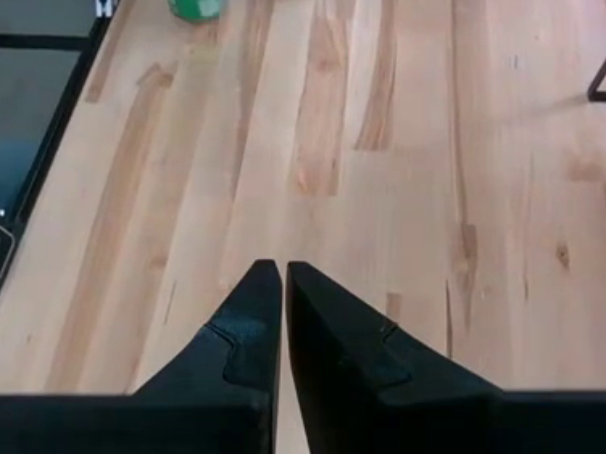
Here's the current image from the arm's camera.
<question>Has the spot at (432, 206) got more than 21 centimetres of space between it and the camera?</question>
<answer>Yes</answer>
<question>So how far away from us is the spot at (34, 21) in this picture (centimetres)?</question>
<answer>178.4 centimetres</answer>
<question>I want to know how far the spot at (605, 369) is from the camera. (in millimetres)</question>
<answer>379 millimetres</answer>
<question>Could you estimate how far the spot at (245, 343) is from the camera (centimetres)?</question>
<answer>7.0 centimetres</answer>
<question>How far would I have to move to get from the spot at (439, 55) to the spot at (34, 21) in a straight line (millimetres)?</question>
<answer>1796 millimetres</answer>
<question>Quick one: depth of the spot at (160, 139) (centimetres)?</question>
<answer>48.8 centimetres</answer>
